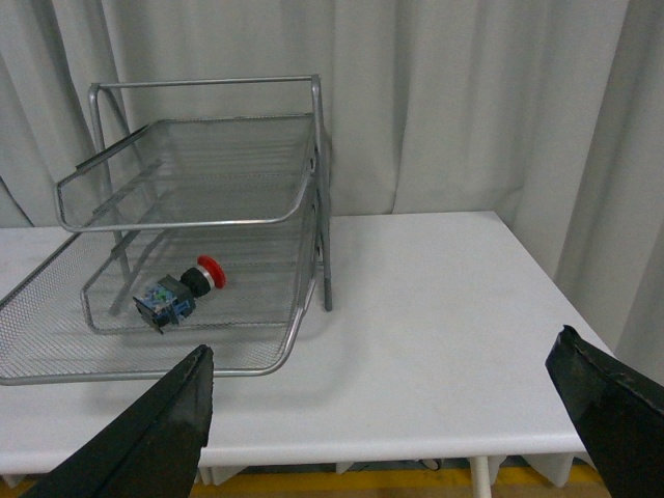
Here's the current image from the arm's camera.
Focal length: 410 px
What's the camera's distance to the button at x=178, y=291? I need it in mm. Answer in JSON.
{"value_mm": 371}

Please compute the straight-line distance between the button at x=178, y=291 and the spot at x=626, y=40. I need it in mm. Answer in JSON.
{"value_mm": 664}

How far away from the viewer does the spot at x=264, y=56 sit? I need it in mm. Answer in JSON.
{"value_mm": 608}

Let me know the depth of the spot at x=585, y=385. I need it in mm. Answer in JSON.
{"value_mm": 87}

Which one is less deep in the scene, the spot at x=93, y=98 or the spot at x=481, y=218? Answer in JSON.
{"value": "spot at x=93, y=98"}

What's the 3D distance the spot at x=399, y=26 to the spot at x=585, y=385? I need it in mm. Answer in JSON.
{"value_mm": 613}

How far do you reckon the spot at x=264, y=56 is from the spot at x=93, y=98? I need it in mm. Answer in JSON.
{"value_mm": 240}

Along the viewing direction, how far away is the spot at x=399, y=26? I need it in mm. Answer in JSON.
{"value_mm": 586}

